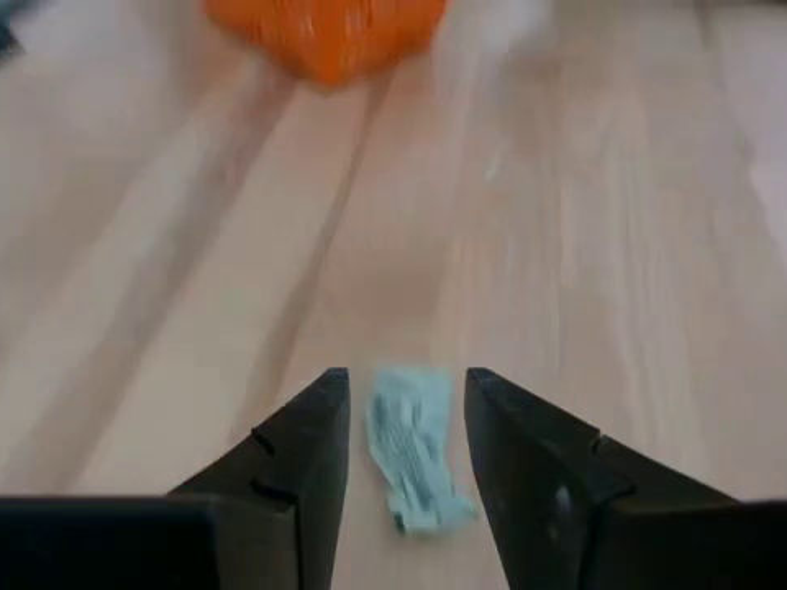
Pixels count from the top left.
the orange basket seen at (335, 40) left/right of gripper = Left
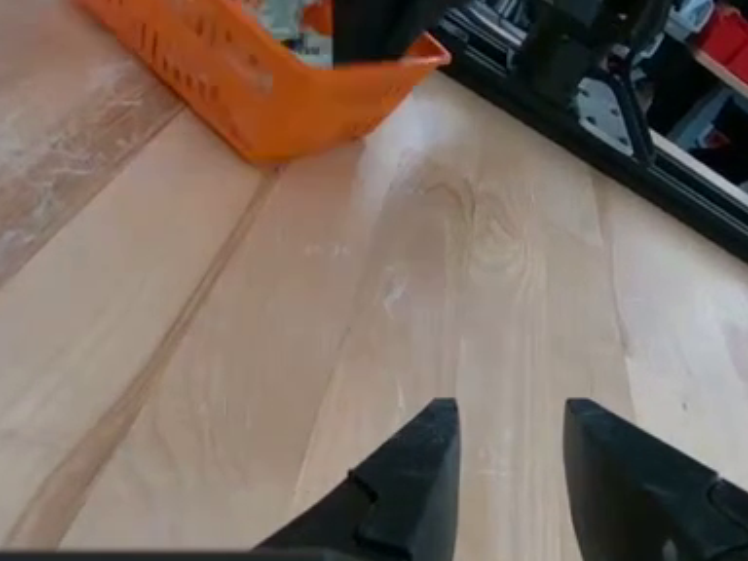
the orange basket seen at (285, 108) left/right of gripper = Left
